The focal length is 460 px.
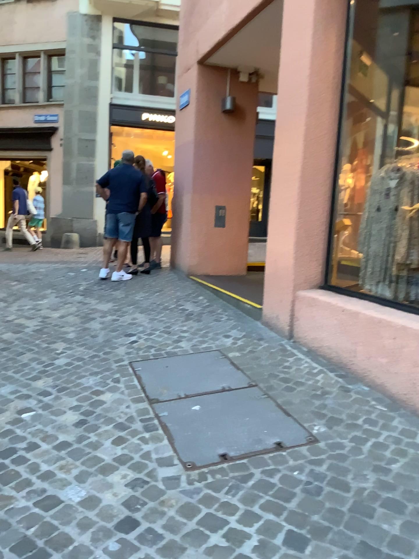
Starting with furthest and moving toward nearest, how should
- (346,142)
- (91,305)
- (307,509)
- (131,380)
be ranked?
(91,305) → (346,142) → (131,380) → (307,509)

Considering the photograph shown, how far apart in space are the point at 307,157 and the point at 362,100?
0.63 meters

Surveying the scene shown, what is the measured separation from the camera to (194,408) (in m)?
2.67

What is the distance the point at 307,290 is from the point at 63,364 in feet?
6.48

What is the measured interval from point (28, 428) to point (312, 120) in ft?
9.85

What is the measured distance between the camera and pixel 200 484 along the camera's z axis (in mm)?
1974

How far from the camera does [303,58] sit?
3.78 m

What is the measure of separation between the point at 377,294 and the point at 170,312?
1.94 metres

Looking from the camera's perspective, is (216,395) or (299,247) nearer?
(216,395)

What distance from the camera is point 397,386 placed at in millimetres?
2723

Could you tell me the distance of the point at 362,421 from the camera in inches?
98.3

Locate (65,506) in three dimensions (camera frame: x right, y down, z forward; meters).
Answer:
(-0.57, 0.93, 1.84)

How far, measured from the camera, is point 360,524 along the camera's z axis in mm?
1737

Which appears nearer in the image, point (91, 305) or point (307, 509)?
point (307, 509)

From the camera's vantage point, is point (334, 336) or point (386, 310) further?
point (334, 336)

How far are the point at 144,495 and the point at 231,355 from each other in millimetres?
1641

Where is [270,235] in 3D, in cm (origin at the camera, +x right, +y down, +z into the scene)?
(55, -33, 409)

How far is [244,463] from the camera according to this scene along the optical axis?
2.14 meters

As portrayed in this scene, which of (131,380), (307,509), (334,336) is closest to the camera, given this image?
(307,509)

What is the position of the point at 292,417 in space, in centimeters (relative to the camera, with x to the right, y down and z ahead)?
(46, 79, 255)

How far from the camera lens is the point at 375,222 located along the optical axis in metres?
3.71

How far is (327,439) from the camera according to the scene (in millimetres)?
2332

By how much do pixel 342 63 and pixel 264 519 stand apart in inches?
129
